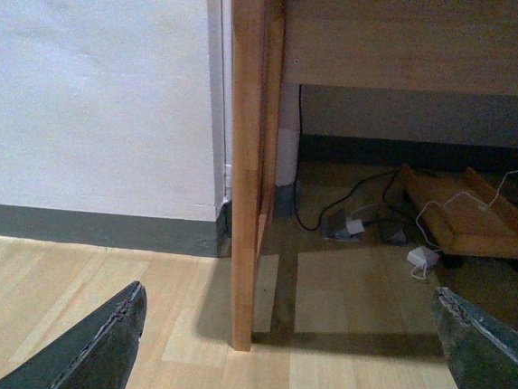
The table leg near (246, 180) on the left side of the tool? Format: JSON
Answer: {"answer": true}
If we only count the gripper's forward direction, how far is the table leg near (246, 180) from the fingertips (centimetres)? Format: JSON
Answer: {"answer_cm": 37.8}
